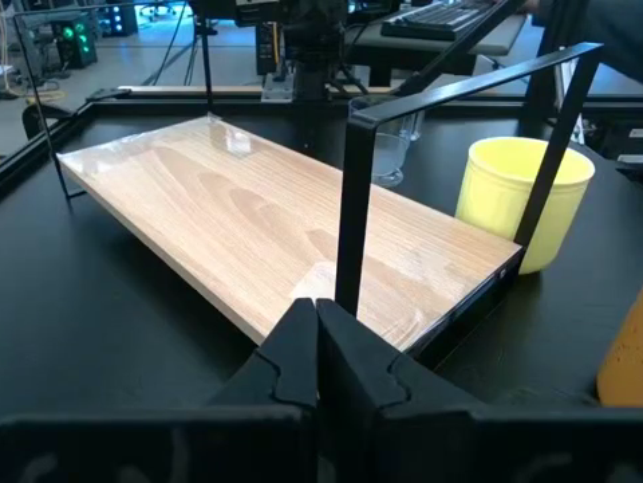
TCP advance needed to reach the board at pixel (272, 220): 24.4 centimetres
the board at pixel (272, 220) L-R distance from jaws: left 1.3 centimetres
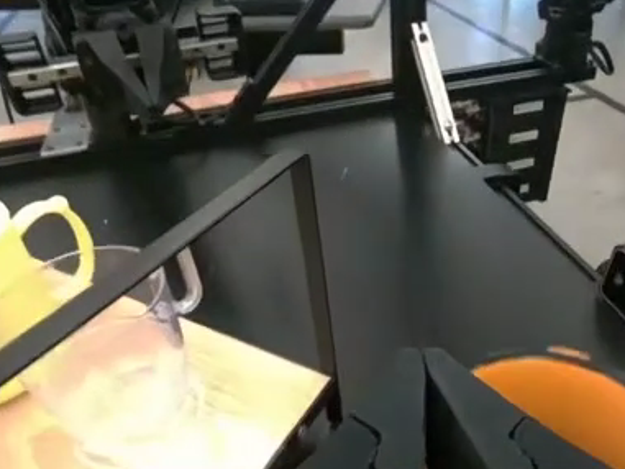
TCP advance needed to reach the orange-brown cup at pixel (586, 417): 9.4 centimetres
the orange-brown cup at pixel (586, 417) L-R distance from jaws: right 7.9 centimetres
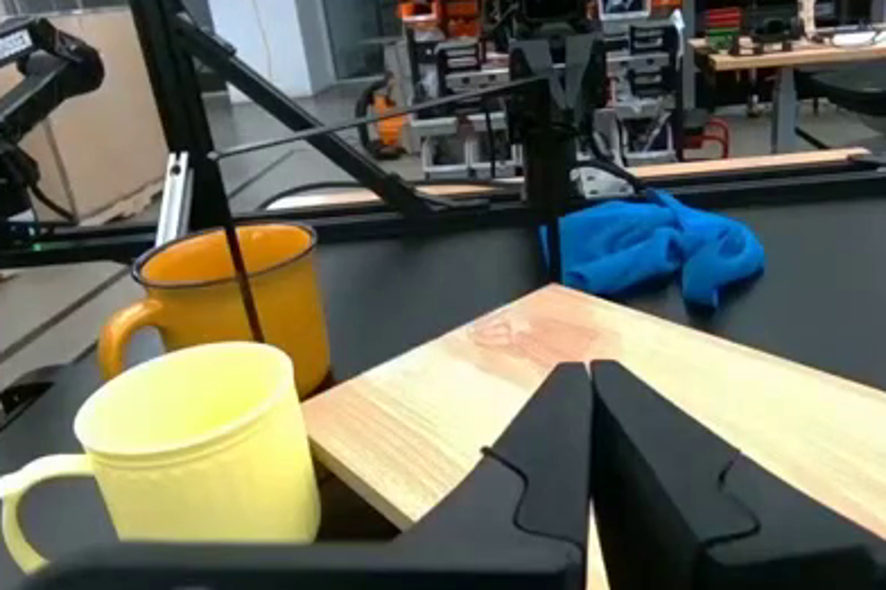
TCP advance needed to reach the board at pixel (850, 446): 15.6 centimetres
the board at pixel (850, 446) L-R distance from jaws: right 12.4 centimetres
